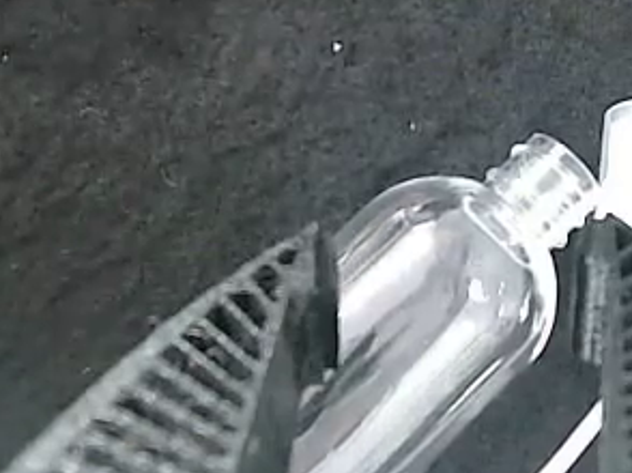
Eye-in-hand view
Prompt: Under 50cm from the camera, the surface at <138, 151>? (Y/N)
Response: Y.

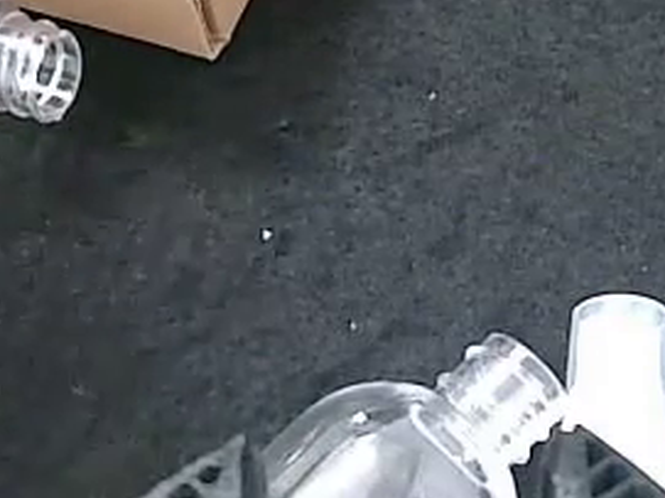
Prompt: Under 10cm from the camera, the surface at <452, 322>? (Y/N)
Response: N.

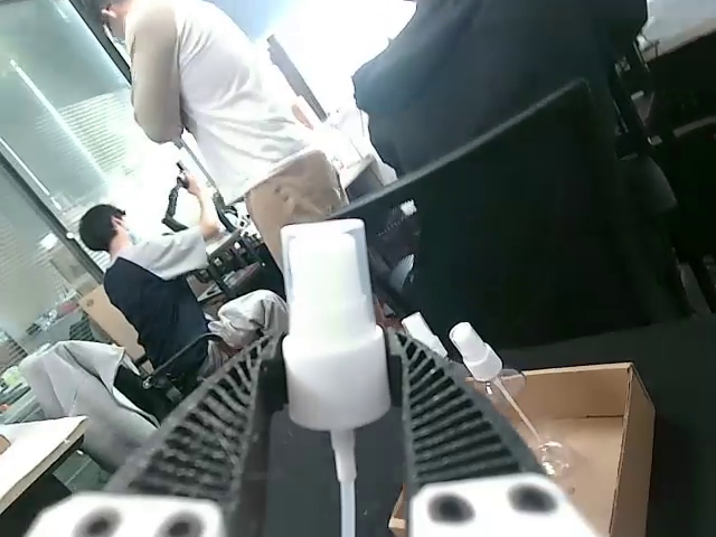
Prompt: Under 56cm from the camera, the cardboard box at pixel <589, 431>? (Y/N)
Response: Y.

